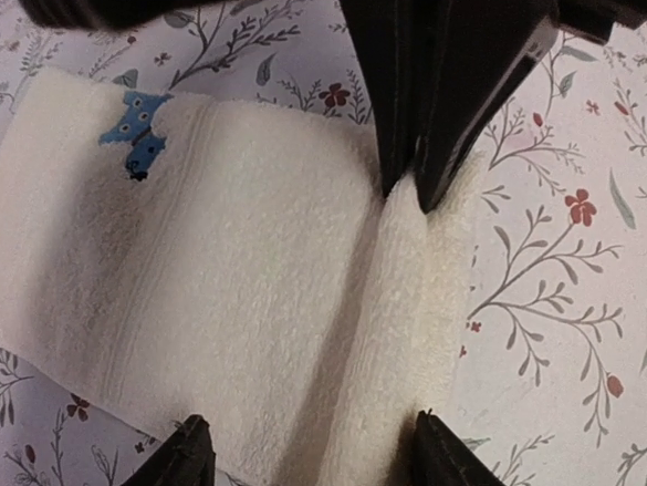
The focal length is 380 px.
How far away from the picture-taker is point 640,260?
131 millimetres

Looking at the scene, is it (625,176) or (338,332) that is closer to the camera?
(338,332)

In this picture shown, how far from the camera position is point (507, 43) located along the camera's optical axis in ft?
0.22

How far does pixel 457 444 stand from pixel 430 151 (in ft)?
0.25

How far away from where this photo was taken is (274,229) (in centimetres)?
12.9

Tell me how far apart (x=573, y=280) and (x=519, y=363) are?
1.68 inches

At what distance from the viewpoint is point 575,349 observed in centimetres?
12.0

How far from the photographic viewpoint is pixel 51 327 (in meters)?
0.13

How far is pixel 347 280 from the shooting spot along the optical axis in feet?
0.39

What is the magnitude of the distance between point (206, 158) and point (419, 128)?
82 mm

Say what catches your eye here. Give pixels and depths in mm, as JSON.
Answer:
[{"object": "cream towel", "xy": [238, 293], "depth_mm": 123}, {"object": "small blue tag", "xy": [138, 133], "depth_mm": 145}]

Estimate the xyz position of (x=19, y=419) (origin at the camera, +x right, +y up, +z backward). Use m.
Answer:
(-0.131, -0.077, -0.114)

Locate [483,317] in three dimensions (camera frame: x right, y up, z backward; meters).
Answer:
(0.058, -0.027, -0.127)

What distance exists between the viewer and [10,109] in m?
0.18

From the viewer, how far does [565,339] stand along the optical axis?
0.12 meters

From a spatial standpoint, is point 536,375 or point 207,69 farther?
point 207,69

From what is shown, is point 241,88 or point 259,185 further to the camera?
point 241,88

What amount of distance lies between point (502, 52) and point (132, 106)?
15.1cm
